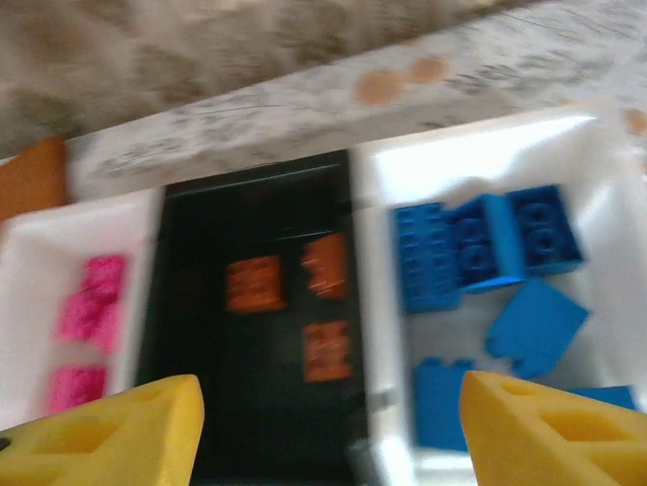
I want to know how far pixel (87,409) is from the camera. 7.2 cm
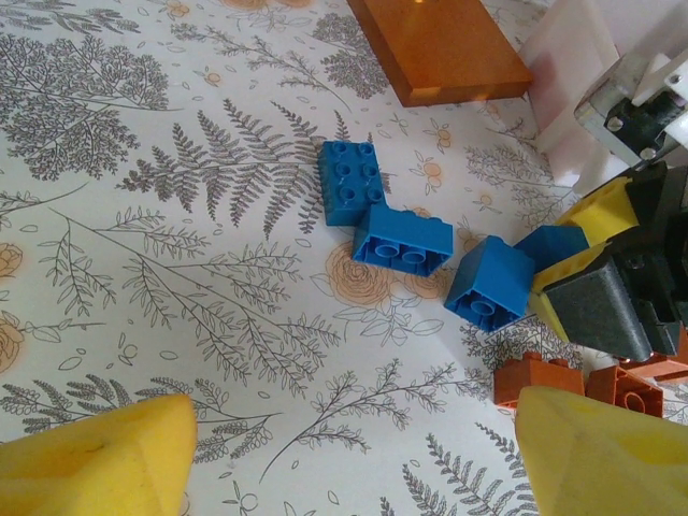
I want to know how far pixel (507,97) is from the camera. 34.6 cm
